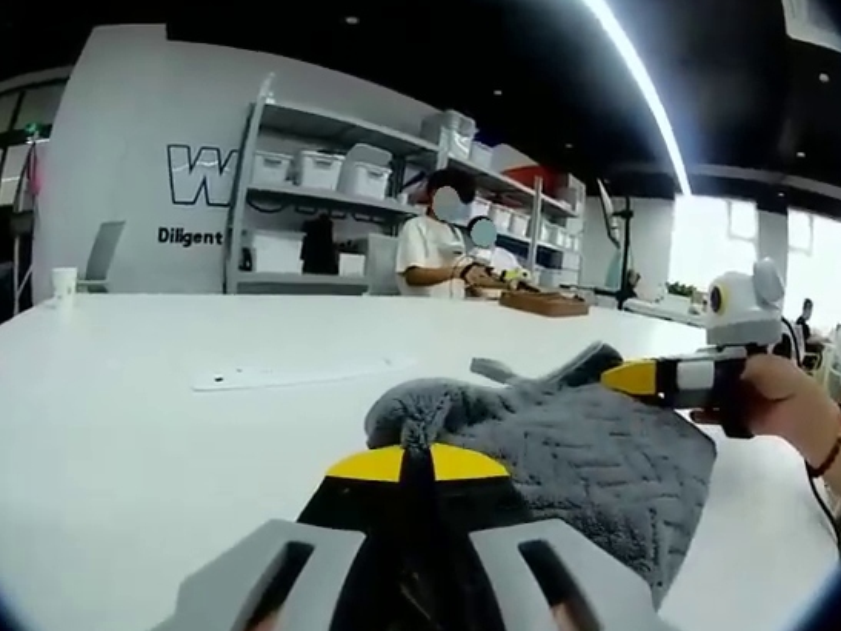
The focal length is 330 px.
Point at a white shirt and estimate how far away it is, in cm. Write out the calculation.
Location: (431, 243)
Edges: (398, 254), (461, 259)
Size in pixels = √((461 - 398)² + (259 - 254)²) = 63 px
True size ≈ 31.3 cm
Depth = focal length · true size / size in pixels = 330 · 31.3 / 63 = 164.0 cm
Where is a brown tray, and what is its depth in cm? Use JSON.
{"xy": [540, 302], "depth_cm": 109.7}
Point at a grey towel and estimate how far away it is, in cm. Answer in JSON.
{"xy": [612, 464], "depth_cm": 13.3}
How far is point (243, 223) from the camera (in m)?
2.229
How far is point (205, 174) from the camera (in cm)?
195.6
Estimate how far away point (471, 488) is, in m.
0.082
